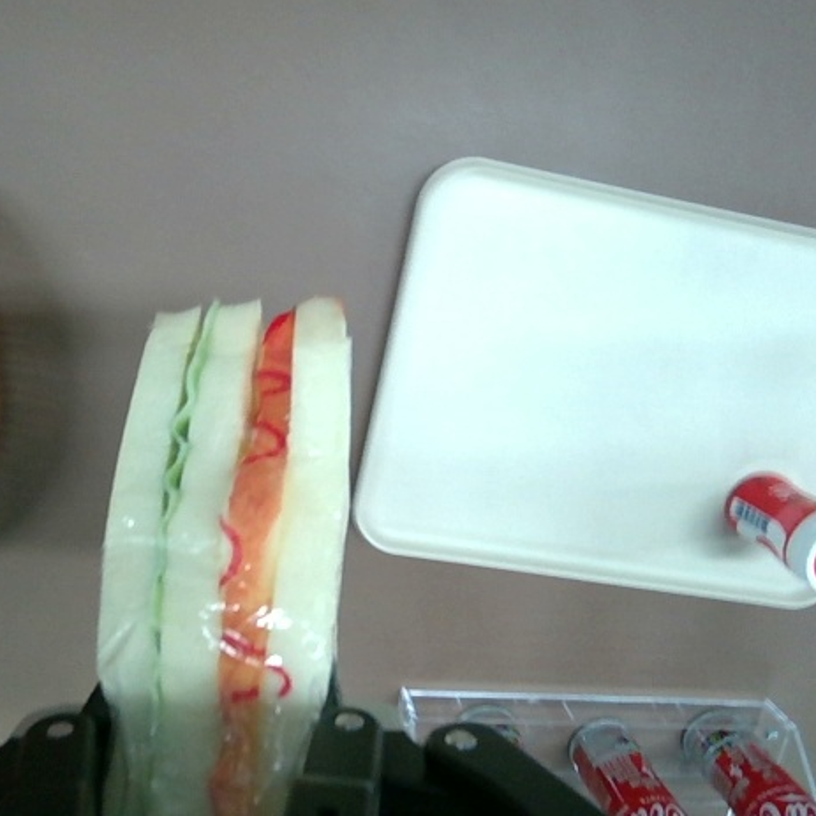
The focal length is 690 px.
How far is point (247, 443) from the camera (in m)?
0.149
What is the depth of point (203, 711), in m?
0.126
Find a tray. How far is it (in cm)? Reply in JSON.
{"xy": [598, 395], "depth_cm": 46.2}
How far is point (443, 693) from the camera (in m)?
0.517
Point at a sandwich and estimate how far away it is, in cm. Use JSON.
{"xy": [224, 554], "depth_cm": 13.5}
